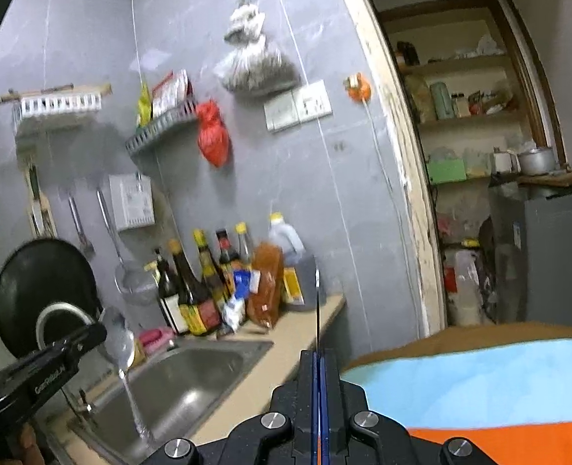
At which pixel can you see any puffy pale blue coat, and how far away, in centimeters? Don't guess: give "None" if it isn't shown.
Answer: None
